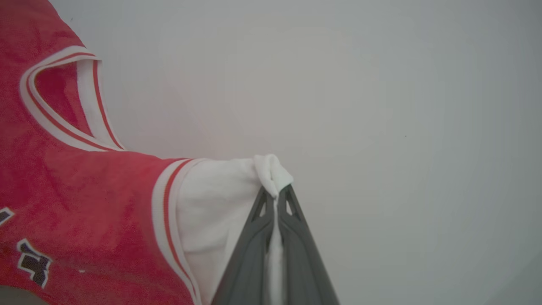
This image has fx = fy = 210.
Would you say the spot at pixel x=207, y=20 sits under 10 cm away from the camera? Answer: no
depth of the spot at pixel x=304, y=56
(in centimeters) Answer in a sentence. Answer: The depth of the spot at pixel x=304, y=56 is 29.8 cm.
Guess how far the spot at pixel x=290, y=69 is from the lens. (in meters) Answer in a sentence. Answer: The spot at pixel x=290, y=69 appears at a camera distance of 0.303 m.
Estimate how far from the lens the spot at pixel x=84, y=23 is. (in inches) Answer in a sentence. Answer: In this image, the depth of the spot at pixel x=84, y=23 is roughly 11.5 in.
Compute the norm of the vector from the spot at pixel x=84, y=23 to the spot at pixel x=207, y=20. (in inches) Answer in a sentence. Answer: A string stretched from the spot at pixel x=84, y=23 to the spot at pixel x=207, y=20 would measure 7.1 in.
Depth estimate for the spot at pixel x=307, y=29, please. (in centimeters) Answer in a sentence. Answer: The camera is separated from the spot at pixel x=307, y=29 by 29.4 cm.
